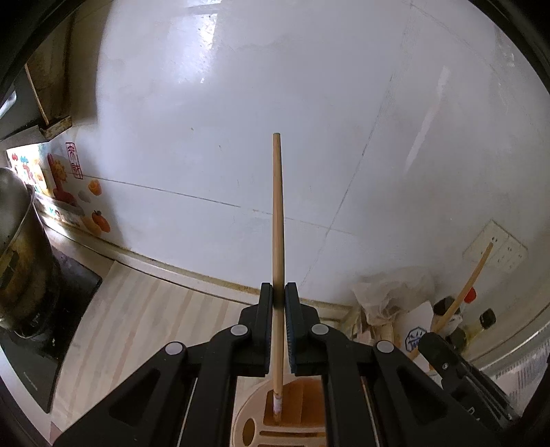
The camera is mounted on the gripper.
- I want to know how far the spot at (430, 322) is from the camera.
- 23.9 centimetres.
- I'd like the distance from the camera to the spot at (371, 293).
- 31.8 centimetres.
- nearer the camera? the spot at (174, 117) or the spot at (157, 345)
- The spot at (174, 117).
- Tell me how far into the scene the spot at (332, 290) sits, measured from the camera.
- 37.4 centimetres.
